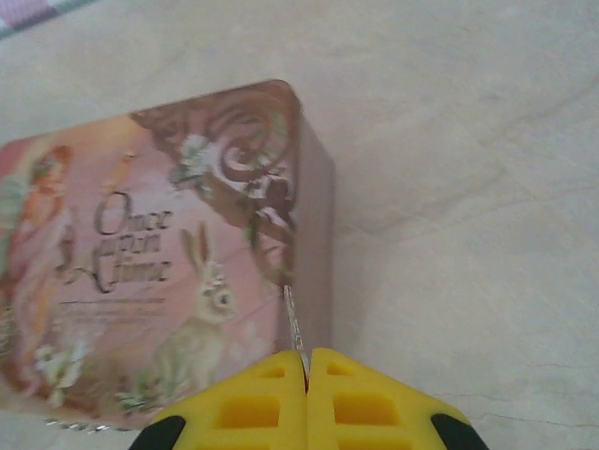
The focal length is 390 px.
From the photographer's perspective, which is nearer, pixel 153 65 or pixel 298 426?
pixel 298 426

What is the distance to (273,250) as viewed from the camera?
17.9 cm

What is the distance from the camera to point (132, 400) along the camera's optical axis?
18.1cm

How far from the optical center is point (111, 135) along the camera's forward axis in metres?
0.249

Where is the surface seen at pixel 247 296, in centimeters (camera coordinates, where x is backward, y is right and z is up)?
(-17.6, -2.3, -3.2)

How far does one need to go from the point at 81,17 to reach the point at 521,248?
55.3 cm

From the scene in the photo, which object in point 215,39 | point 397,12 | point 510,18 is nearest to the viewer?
point 510,18

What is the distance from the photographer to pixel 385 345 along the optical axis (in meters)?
0.229

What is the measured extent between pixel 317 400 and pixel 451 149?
0.223 metres

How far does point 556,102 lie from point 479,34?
7.5cm

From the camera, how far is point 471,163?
0.246 meters

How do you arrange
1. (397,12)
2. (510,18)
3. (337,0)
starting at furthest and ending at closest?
(337,0) → (397,12) → (510,18)

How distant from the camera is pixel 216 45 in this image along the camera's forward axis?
37.2cm

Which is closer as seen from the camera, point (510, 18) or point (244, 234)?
point (244, 234)

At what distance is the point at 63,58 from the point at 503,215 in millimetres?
511

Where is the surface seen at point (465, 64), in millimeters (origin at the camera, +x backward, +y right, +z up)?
(-269, 115, 111)

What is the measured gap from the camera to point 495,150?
243 mm

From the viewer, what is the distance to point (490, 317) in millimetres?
214

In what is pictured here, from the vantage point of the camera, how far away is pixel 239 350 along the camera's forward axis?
16.9 centimetres

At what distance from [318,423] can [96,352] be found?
0.176 meters

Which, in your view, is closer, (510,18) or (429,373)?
(429,373)

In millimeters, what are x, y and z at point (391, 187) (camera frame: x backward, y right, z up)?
(-260, 61, 25)

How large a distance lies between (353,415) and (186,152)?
0.181 m
